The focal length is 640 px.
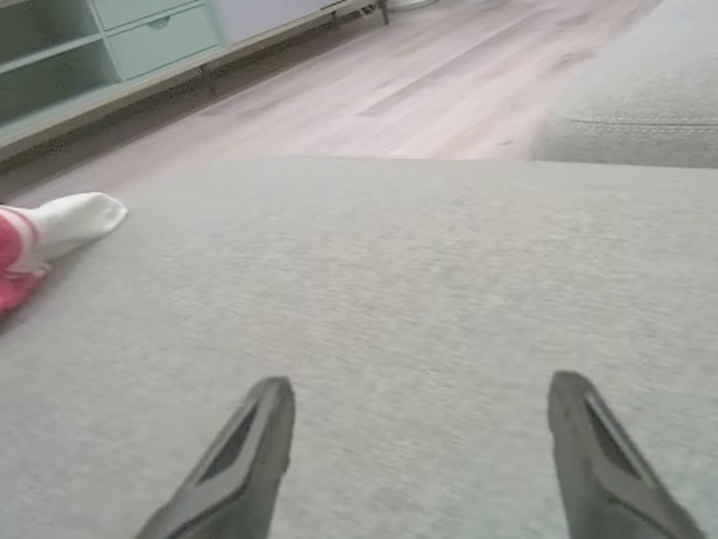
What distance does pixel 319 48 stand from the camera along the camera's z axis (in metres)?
2.957

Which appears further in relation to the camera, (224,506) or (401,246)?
(401,246)

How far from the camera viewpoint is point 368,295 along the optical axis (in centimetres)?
23.1

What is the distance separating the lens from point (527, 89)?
1725mm

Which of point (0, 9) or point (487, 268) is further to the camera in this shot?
point (0, 9)

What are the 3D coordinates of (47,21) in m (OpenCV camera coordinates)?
(-0.924, -0.733, 2.051)

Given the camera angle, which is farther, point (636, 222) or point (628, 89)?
point (628, 89)

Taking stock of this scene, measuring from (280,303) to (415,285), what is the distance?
53 mm

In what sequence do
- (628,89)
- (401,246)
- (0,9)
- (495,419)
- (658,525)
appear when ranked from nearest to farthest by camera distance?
(658,525) < (495,419) < (401,246) < (628,89) < (0,9)

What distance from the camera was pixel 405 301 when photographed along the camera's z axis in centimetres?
22.1

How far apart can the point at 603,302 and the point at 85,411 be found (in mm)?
172

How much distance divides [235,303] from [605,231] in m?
0.145

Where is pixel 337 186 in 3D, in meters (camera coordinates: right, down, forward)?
(-0.011, -0.045, 0.362)

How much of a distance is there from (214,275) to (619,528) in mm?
233

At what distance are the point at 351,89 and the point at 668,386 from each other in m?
2.104

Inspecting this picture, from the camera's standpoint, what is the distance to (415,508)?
0.139 meters

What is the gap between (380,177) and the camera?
365 millimetres

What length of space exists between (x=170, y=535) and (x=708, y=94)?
0.474 metres

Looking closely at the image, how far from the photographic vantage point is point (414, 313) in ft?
0.695

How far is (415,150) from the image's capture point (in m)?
1.524

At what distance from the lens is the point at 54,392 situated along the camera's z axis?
0.232 metres

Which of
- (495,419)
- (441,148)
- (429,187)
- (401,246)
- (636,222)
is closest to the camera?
(495,419)

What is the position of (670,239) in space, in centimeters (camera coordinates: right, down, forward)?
(11.1, -1.1, 21.9)
